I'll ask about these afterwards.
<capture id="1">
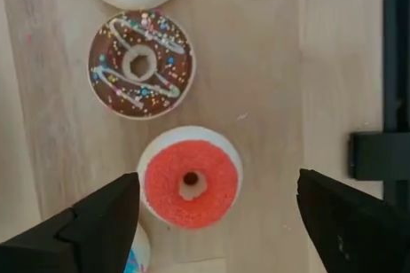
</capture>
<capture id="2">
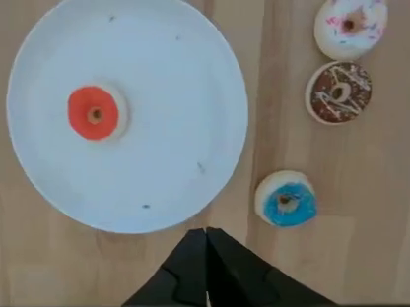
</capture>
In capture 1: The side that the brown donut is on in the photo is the left.
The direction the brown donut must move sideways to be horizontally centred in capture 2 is left.
